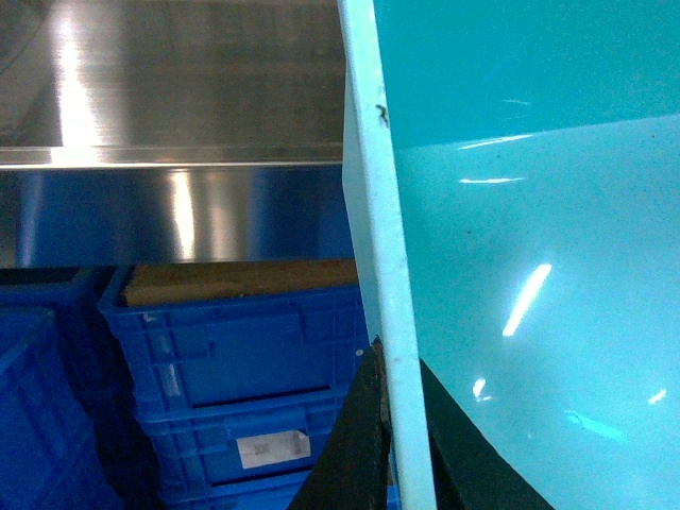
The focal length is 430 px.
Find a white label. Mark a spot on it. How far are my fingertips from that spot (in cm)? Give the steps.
Where the fingertips would meet: at (388, 363), depth ≈ 10.0 cm
White label: at (282, 446), depth ≈ 54.6 cm
Forward = object depth − fingertip depth = 54.6 − 10.0 = 44.6 cm
Right of the fingertips ≈ -9.5 cm
Down from the fingertips ≈ 20.7 cm
Distance = √(forward² + right² + down²) = √(44.6² + (-9.5)² + 20.7²) = 50.1 cm
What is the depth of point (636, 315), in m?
0.170
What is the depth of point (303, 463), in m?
0.576
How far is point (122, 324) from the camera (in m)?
0.446
